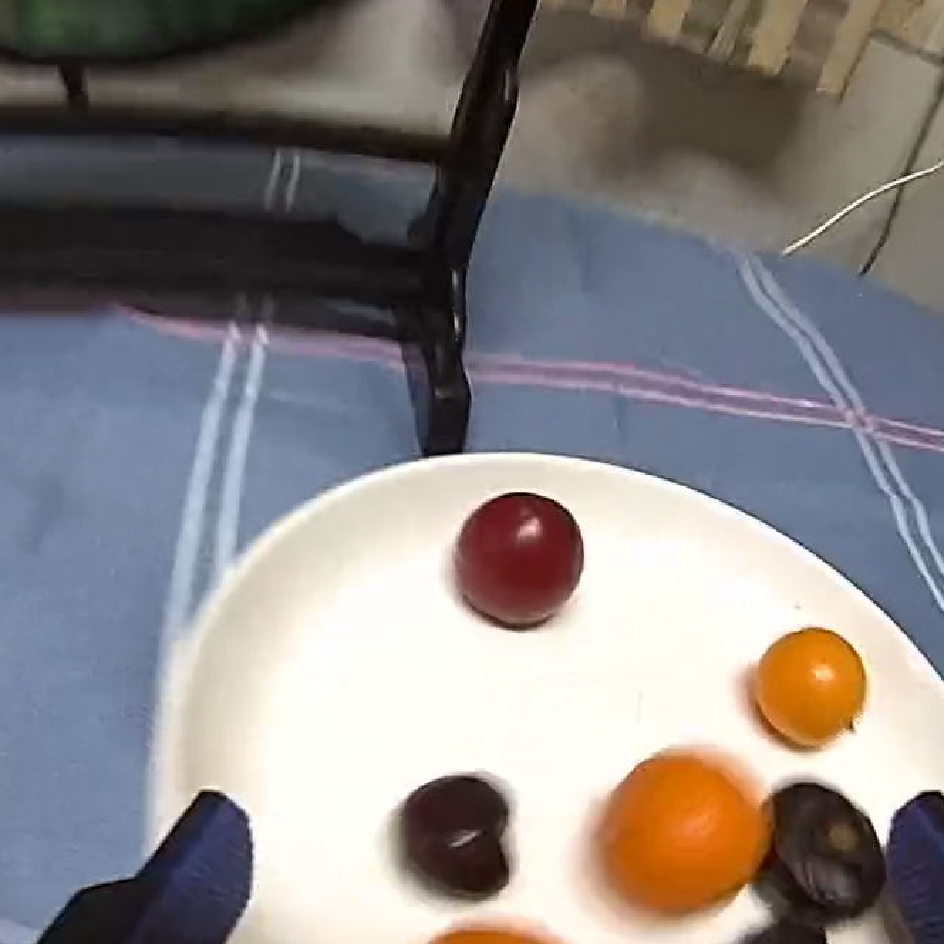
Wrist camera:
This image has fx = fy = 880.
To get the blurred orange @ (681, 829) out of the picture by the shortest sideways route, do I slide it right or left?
right
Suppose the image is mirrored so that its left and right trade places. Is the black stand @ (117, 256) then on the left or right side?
right
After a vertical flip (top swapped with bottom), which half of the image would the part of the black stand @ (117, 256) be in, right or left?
left
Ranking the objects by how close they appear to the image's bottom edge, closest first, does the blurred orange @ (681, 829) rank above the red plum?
yes
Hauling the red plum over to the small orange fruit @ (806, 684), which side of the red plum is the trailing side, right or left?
left
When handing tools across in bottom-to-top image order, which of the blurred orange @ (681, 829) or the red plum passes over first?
the blurred orange
